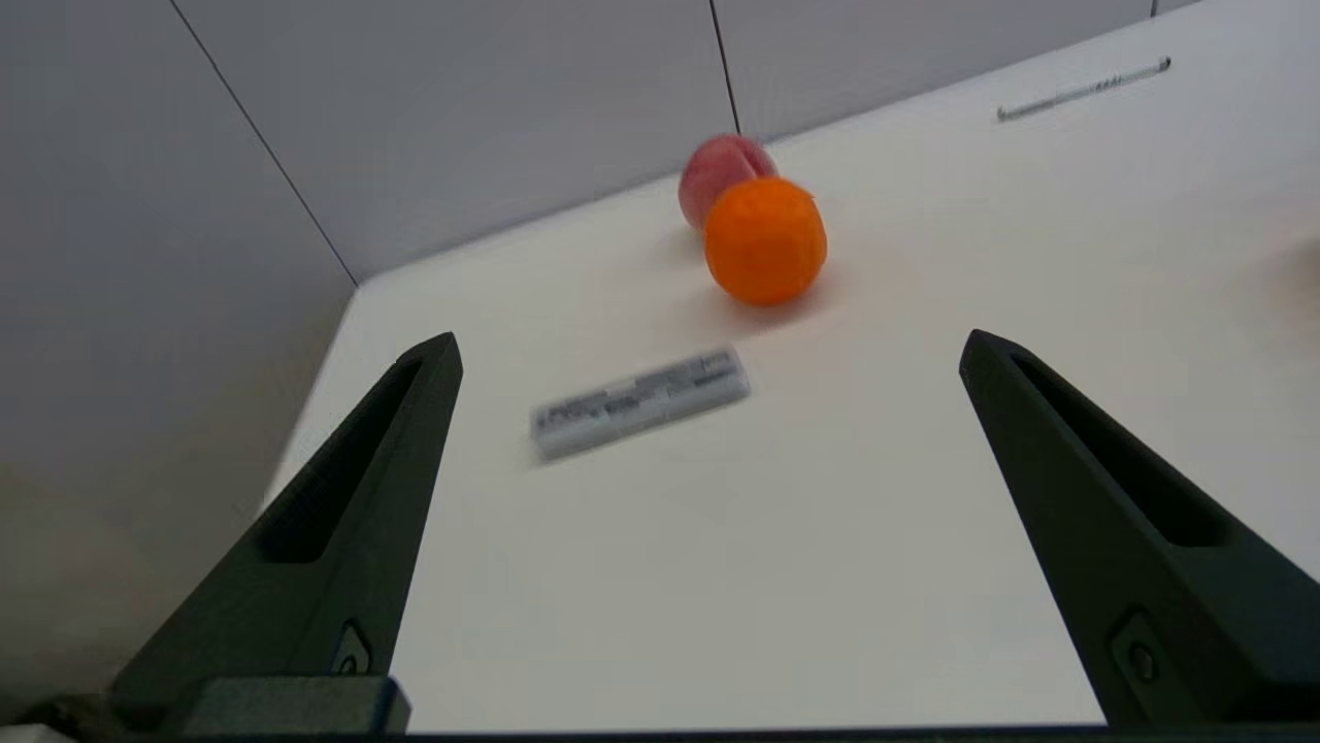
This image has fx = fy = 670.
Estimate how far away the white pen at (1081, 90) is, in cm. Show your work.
Physical span ≈ 14.4 cm
Opposite edges: (997, 116), (1170, 63)
Apparent span = √((1170 − 997)² + (116 − 63)²) = 181 px
Depth = focal length × physical span / apparent span = 670 × 14.4 / 181 = 53.3 cm
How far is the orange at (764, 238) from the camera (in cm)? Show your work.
Physical span ≈ 7.7 cm
Opposite edges: (751, 179), (778, 302)
Apparent span = √((778 − 751)² + (302 − 179)²) = 126 px
Depth = focal length × physical span / apparent span = 670 × 7.7 / 126 = 40.9 cm
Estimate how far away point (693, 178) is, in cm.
47.8
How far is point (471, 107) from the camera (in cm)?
58.0
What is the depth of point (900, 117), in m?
0.603
